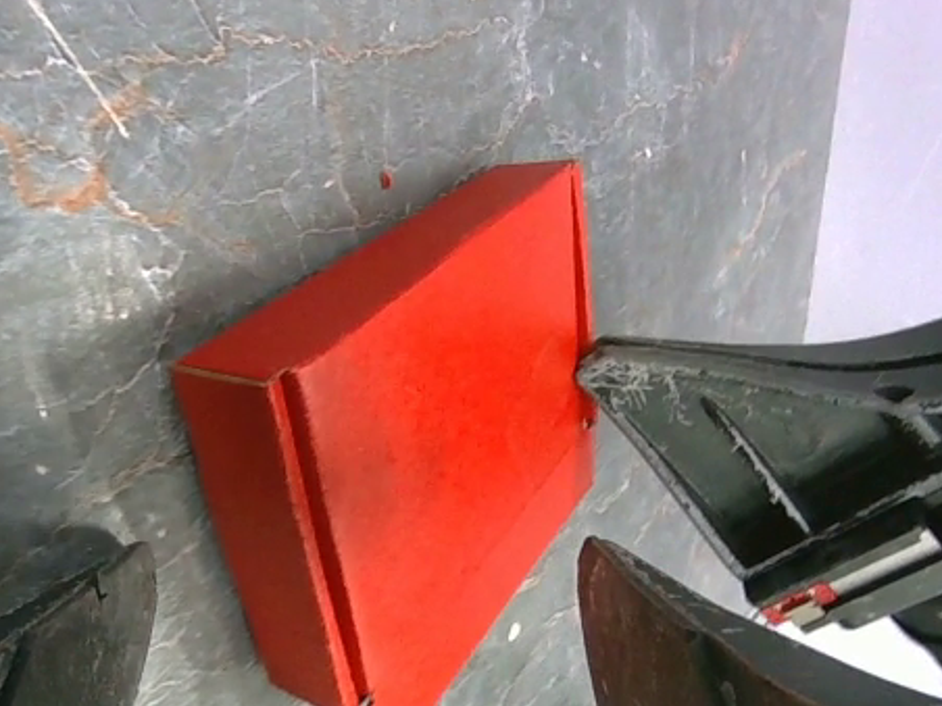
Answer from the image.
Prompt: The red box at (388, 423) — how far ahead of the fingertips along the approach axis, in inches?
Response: 1.0

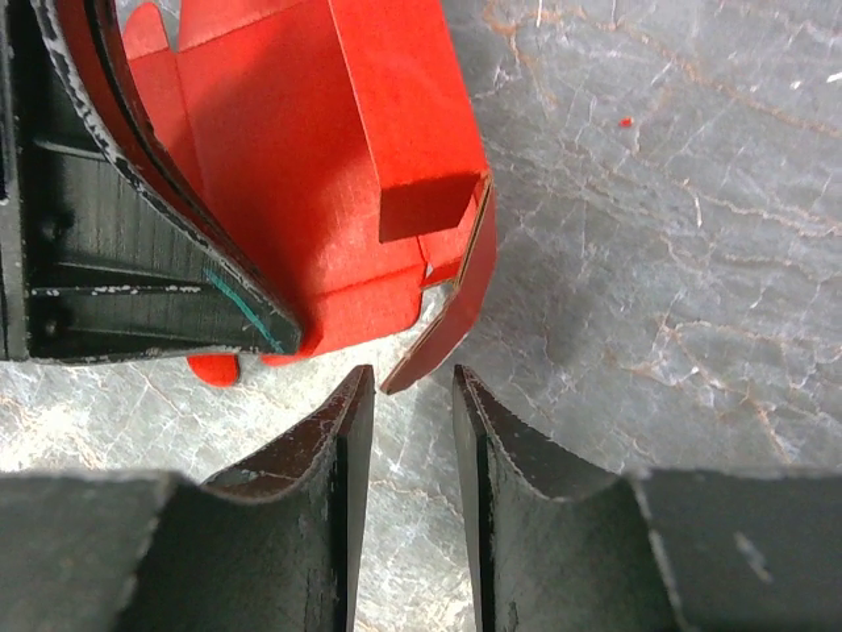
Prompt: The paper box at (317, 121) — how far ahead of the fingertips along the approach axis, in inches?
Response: 4.2

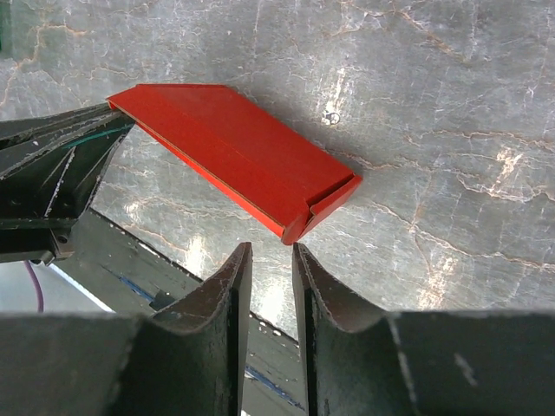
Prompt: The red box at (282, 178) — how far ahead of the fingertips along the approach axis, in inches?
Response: 1.7

